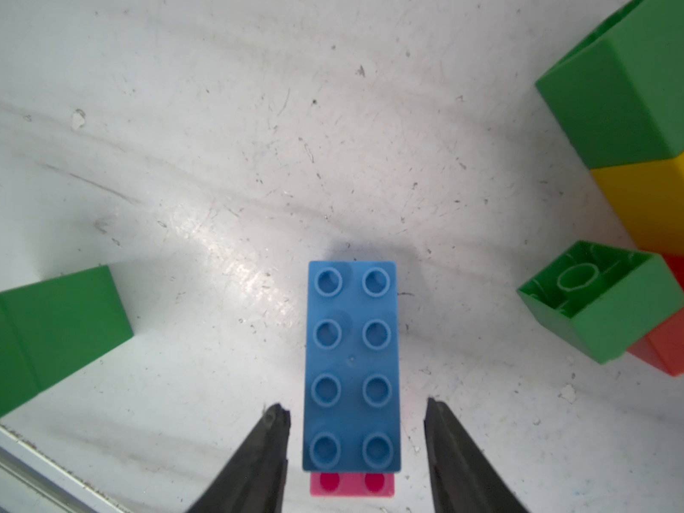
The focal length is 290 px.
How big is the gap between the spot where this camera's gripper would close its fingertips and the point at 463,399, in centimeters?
6.1

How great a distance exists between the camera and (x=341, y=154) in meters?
0.114

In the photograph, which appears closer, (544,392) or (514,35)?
(514,35)

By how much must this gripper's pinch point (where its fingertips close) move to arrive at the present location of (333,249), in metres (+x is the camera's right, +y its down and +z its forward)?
(-0.009, -0.054, 0.025)

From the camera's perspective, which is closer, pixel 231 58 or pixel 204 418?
pixel 231 58

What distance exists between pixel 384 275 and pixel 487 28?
0.094 m

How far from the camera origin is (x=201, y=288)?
0.125m

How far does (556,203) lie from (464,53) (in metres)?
0.066

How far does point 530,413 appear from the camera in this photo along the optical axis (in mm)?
128

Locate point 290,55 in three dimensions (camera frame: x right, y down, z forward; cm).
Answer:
(-1.9, -7.0, 10.9)

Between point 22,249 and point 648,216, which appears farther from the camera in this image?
point 22,249

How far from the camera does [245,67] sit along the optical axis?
0.110 meters

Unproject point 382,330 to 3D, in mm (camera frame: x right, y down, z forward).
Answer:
(14, 23, 94)

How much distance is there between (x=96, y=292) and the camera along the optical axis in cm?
11.8

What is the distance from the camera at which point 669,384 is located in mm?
123

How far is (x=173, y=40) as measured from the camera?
110 millimetres

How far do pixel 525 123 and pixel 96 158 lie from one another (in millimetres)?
169

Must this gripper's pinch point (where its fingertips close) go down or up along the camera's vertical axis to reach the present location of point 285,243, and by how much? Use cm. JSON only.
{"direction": "up", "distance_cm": 5.6}

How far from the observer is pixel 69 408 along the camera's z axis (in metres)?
0.137

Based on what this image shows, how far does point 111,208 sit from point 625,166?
193 mm

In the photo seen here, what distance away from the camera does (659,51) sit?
74 millimetres

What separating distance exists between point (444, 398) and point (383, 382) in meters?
0.055

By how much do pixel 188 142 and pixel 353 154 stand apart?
6.5cm

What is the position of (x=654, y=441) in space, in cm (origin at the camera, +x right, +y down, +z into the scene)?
(14.8, 8.1, 12.8)

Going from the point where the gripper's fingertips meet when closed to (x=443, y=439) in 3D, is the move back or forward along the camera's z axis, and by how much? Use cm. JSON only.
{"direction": "back", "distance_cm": 1.7}
